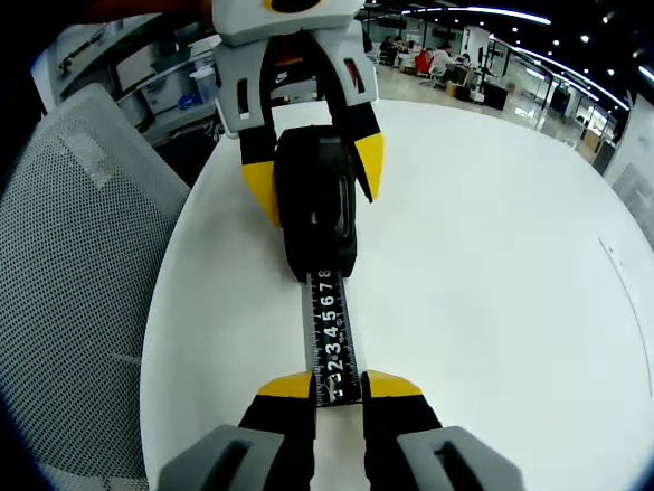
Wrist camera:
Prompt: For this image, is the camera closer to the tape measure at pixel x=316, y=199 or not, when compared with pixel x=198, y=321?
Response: Yes

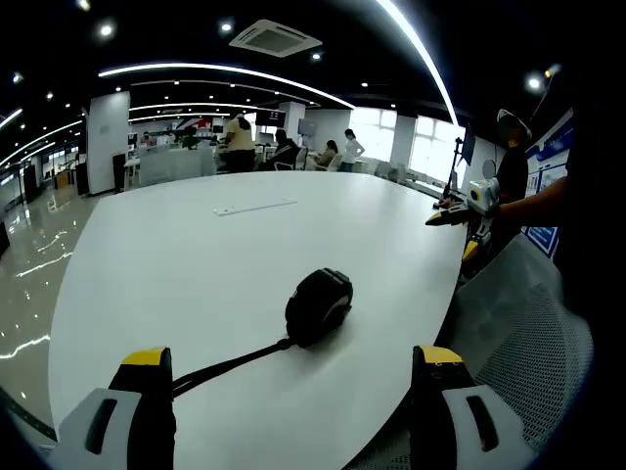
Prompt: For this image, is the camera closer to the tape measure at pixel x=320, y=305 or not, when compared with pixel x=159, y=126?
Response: Yes

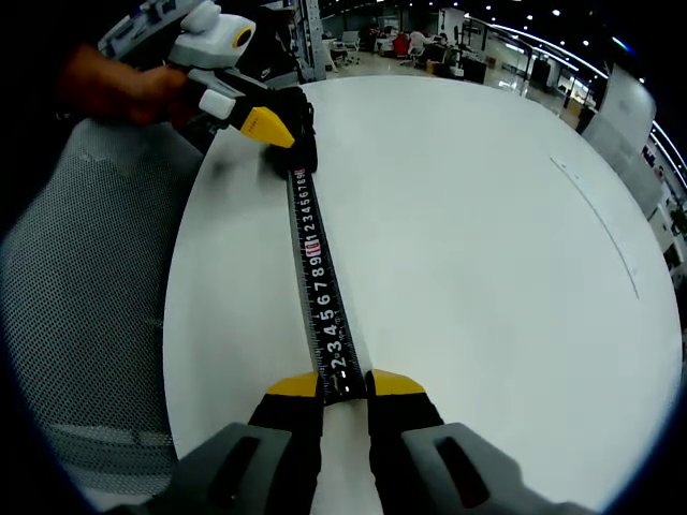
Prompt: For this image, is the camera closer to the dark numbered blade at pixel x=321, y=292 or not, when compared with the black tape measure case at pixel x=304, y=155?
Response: Yes

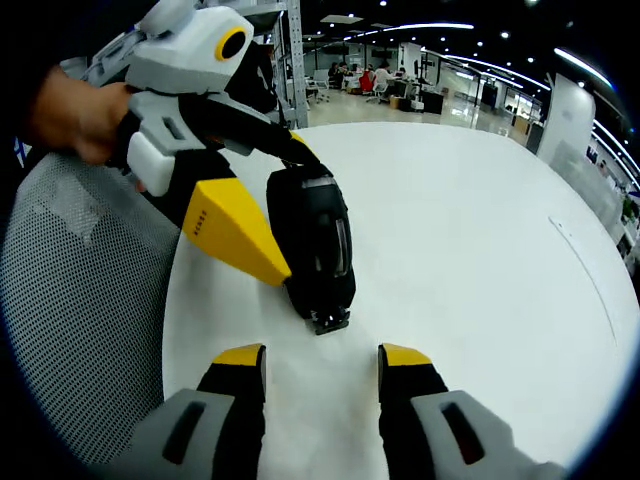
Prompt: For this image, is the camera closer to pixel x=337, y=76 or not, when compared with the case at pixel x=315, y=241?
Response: No

